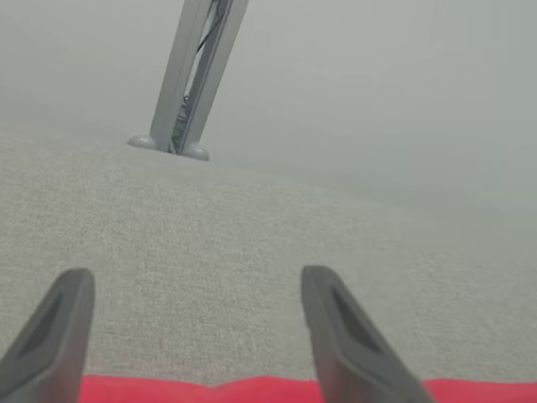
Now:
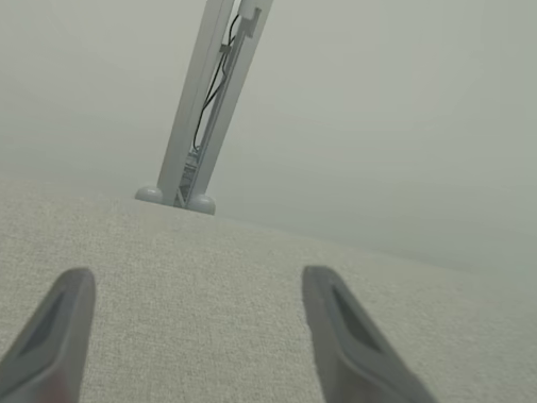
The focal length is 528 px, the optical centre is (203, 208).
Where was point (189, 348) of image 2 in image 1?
[200, 294]
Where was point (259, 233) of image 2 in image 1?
[262, 180]
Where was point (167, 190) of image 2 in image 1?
[160, 140]
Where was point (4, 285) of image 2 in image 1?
[4, 232]
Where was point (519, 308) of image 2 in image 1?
[519, 255]
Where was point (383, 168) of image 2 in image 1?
[380, 117]
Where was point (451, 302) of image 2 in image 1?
[454, 249]
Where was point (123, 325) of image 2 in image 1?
[131, 272]
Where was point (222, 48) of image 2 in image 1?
out of view
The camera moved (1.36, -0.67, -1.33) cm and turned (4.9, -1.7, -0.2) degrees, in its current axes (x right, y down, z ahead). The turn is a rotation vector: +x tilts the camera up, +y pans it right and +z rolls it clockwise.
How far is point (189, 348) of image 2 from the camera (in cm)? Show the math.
Same point in image 1: (200, 294)
Lens distortion: small
With the camera's turn undone = (200, 294) rotated by (-4.9, 1.7, 0.2) degrees = (215, 341)
Parallax in x = 215 - 189 = 26 px
Pixels from centre = 215 - 203 = 12 px
Depth = (focal length * move right - pixels from centre * move ahead) / parallax = (528 * 1.36 - 12 * (-1.33)) / 26 = (718.08 - (-15.96)) / 26 = 734.04 / 26 = 28.2 cm
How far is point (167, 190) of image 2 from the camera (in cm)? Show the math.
Same point in image 1: (160, 140)
Lens distortion: small
With the camera's turn undone = (160, 140) rotated by (-4.9, 1.7, 0.2) degrees = (176, 185)
Parallax in x = 176 - 167 = 9 px, too small to triangulate
Depth by eye: about 73.9 cm
